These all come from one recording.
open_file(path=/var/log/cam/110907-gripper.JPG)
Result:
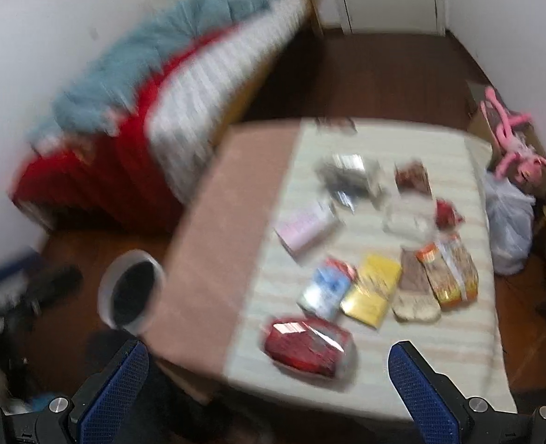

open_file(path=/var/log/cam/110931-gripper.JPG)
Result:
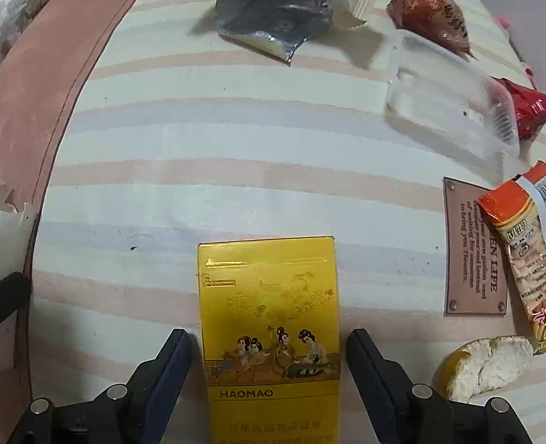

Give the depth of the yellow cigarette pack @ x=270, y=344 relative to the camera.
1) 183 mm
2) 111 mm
2
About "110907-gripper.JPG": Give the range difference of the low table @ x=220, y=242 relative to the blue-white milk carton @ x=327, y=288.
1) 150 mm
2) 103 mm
1
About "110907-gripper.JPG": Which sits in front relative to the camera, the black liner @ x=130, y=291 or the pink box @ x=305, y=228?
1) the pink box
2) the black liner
1
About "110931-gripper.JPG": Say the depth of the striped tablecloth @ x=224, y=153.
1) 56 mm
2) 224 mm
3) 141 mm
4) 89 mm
3
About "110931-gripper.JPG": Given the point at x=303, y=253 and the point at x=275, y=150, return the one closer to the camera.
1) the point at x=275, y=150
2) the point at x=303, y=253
2
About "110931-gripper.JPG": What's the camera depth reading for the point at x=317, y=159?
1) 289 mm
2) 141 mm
2
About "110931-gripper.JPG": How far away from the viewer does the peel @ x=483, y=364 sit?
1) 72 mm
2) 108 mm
2
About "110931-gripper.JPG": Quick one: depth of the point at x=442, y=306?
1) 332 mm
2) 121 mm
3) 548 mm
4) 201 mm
2
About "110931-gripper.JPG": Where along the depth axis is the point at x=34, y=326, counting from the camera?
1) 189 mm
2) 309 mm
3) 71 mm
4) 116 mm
4
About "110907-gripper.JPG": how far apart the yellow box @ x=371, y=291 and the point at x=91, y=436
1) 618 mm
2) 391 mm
2
